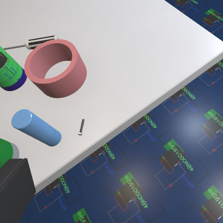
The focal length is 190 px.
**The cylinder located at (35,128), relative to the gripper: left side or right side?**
Left.

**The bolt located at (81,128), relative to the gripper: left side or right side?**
Left.

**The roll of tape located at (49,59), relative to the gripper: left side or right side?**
Left.

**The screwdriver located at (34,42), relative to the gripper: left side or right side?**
Left.

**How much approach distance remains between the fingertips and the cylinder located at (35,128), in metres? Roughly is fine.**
About 0.14 metres.

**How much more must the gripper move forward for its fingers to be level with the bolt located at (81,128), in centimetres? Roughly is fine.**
About 20 centimetres.

